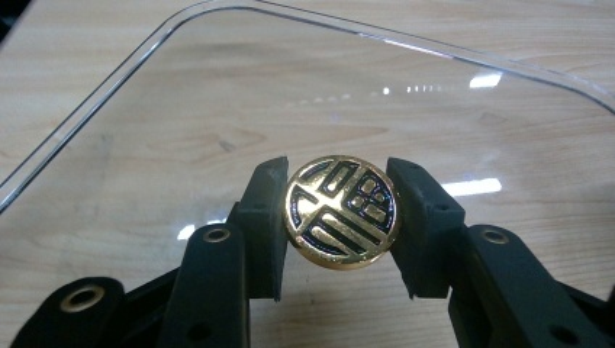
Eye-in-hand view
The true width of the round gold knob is 1.2 inches.
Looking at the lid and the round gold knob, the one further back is the lid.
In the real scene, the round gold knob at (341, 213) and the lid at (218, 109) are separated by 5.1 inches, point to point.
